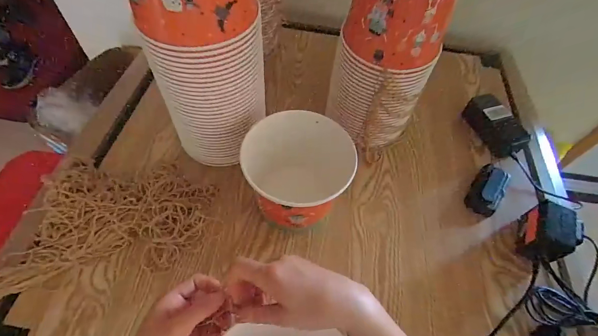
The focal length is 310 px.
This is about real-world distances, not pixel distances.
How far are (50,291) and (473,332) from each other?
0.606 m

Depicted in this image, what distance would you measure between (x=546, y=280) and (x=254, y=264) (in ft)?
1.528

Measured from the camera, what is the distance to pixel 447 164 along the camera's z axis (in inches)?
24.83

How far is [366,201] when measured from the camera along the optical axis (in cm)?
56.1

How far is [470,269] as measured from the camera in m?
0.508

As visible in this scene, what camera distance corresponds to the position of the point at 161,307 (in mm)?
321

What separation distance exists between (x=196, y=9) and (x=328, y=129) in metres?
0.244

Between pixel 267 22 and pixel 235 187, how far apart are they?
1.282 ft

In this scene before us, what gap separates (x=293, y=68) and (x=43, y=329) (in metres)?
0.646

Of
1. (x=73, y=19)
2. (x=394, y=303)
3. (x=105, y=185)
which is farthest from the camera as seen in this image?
(x=73, y=19)

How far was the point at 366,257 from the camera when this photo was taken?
50.8 centimetres

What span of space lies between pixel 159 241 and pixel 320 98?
420 mm

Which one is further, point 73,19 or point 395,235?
point 73,19

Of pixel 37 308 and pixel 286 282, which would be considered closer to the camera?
pixel 286 282

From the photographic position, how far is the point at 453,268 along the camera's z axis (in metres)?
0.508

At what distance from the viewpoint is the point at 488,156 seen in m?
0.646

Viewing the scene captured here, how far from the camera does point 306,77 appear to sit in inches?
28.45

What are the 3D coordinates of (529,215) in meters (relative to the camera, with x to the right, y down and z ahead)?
(0.394, 0.082, 0.536)

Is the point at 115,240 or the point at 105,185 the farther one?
the point at 105,185

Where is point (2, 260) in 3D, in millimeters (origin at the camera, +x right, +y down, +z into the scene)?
(-436, 136, 460)

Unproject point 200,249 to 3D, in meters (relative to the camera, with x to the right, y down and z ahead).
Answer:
(-0.154, 0.128, 0.490)

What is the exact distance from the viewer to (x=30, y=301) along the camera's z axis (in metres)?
0.438

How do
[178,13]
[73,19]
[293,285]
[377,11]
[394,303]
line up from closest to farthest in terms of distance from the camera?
[293,285], [178,13], [377,11], [394,303], [73,19]
